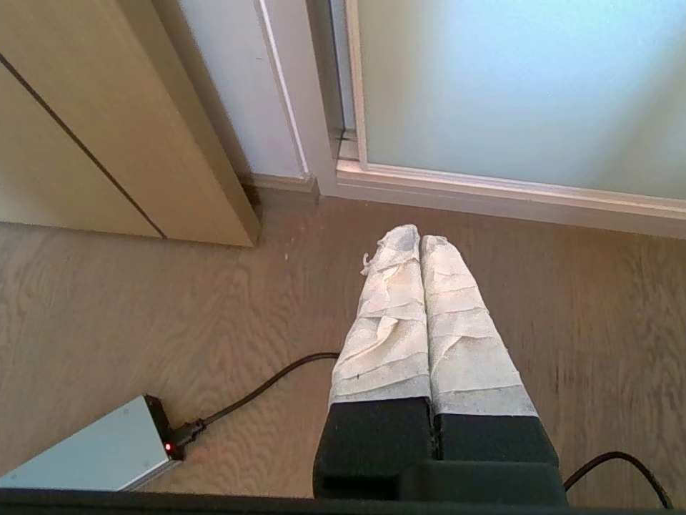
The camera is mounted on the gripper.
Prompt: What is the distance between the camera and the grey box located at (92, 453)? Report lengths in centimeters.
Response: 63.5 centimeters

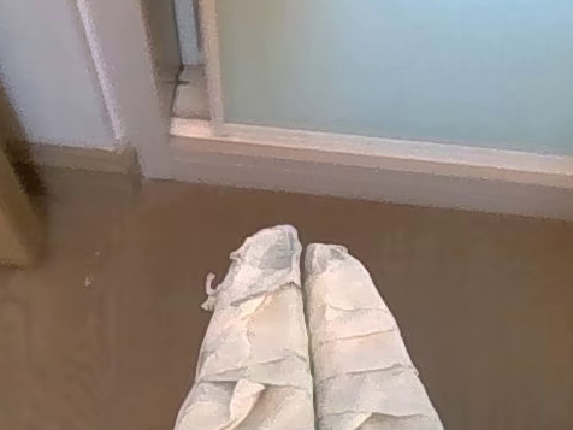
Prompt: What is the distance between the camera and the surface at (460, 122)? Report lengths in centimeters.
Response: 74.3 centimeters

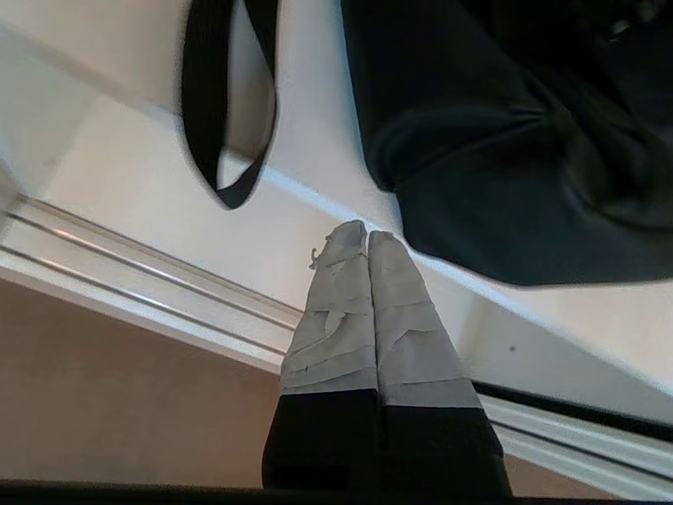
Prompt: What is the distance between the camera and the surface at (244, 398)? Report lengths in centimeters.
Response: 75.9 centimeters

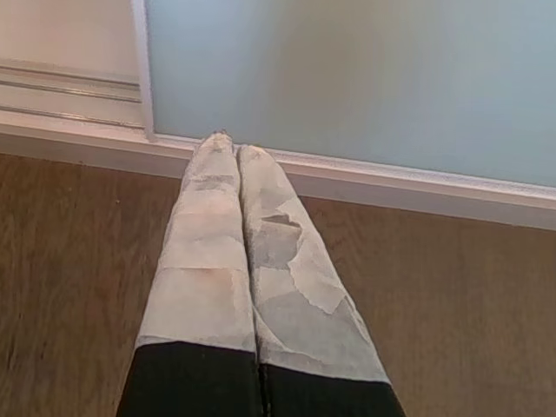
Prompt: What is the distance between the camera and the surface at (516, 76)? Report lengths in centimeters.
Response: 58.2 centimeters

